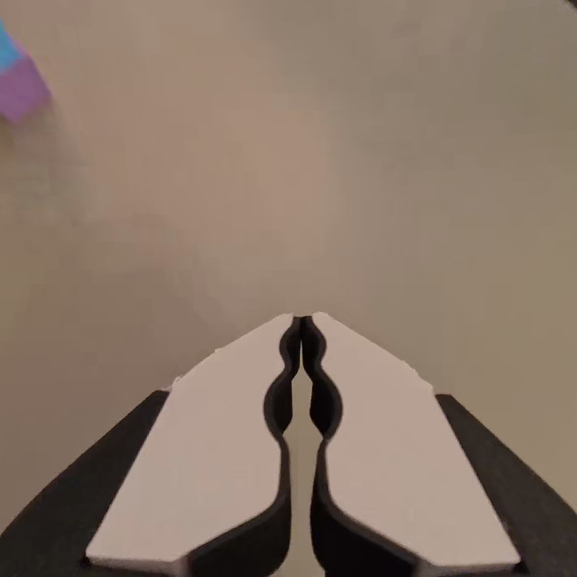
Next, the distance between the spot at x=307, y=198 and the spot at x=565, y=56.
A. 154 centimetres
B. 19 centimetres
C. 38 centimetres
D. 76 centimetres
B
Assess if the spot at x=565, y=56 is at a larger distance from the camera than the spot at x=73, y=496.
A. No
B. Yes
B
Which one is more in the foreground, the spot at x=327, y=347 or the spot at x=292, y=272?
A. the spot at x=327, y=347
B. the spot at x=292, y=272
A
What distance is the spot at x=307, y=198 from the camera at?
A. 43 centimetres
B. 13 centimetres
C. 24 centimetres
C
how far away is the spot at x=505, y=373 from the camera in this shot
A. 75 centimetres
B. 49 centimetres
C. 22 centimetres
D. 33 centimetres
C
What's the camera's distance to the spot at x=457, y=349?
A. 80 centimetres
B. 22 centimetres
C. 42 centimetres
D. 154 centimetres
B
